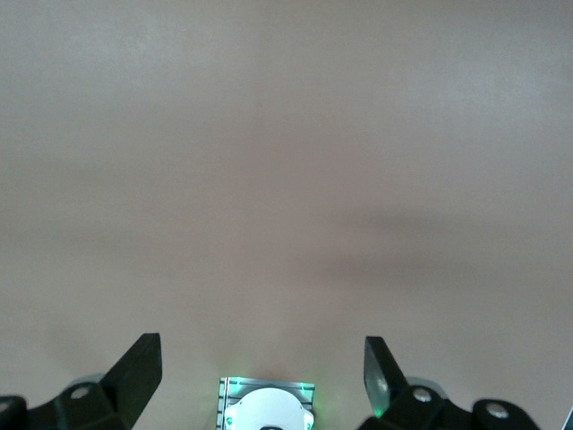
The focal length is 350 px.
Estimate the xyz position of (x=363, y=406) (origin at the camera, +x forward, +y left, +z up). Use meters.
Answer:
(0.735, -0.161, -0.406)

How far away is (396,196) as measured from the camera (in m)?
0.604

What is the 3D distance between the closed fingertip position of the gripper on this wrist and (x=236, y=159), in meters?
0.448

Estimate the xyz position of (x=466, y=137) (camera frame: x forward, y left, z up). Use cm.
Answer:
(57.8, -29.9, 13.3)

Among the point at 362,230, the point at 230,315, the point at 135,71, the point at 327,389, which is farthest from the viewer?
the point at 327,389

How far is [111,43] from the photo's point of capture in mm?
522

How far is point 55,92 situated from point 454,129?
646 mm

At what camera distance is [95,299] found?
0.643 meters

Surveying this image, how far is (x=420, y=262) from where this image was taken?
0.641 meters

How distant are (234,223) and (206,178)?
0.091 m

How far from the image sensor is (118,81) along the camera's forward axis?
0.537 meters

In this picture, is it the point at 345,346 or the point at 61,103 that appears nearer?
the point at 61,103

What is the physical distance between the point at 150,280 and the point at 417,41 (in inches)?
23.90

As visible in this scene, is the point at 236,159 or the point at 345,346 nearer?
the point at 236,159

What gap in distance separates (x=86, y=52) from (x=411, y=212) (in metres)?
0.587

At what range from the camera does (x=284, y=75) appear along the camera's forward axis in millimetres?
542

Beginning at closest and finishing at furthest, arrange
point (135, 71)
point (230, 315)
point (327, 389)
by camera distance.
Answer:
1. point (135, 71)
2. point (230, 315)
3. point (327, 389)

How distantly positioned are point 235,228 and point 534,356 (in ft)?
2.183

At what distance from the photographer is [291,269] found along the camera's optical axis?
0.638m

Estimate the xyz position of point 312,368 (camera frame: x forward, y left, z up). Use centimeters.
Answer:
(70.2, -4.7, -31.0)

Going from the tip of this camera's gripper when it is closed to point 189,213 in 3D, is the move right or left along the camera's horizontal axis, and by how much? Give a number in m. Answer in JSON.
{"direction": "left", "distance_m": 0.162}

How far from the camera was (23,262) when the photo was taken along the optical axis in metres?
0.618

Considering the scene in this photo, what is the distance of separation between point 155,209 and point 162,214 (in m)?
0.015

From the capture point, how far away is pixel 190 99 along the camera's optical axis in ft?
1.799

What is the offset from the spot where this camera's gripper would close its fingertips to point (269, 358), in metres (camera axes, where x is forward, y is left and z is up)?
(0.529, 0.027, -0.226)

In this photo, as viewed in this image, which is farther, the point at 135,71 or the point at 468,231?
the point at 468,231

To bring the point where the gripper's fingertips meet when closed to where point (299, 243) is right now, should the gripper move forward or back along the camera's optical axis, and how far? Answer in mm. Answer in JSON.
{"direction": "forward", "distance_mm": 460}
